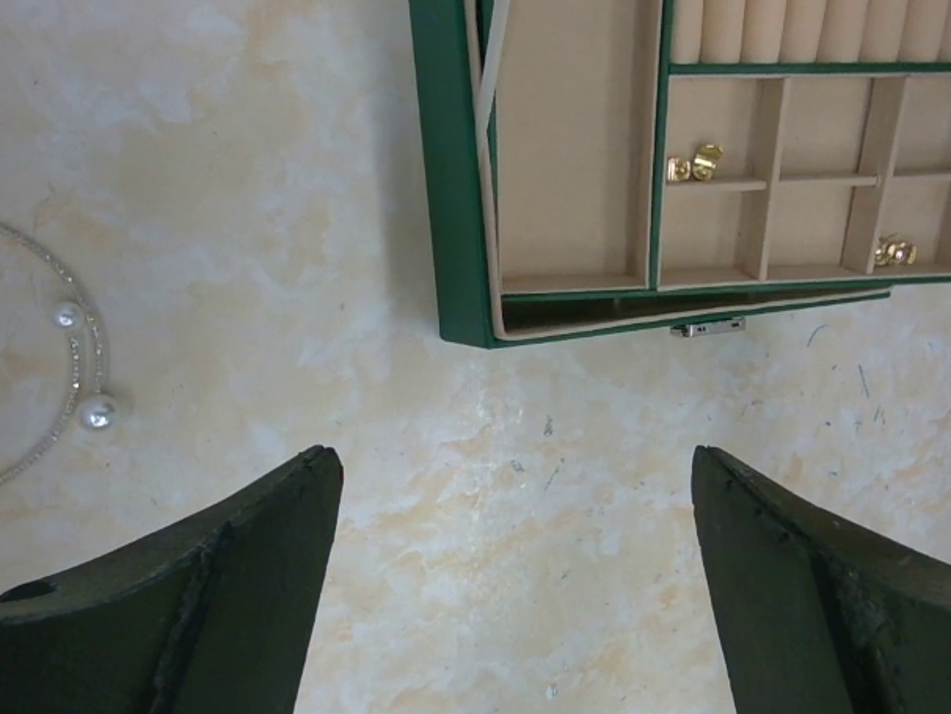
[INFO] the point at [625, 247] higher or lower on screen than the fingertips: higher
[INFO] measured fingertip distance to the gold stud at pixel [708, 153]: 19 centimetres
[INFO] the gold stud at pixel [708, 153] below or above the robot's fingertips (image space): above
